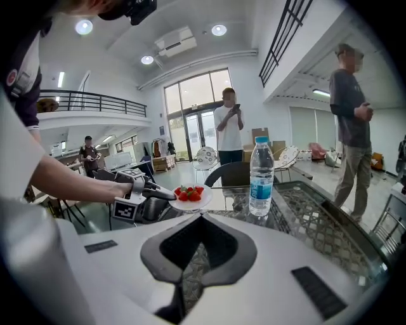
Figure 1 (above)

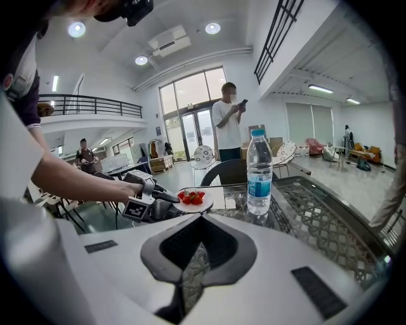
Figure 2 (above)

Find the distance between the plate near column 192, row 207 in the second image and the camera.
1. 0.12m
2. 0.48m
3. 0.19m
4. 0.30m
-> 4
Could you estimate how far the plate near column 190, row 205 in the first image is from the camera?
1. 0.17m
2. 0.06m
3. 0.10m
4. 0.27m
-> 4
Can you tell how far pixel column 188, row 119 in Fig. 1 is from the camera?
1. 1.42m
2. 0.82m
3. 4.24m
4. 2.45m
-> 3
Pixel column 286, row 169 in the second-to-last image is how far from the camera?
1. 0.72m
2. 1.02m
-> 2
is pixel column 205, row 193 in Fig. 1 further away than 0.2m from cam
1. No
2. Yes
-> 2
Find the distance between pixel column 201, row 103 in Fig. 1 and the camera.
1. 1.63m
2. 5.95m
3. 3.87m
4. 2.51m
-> 3
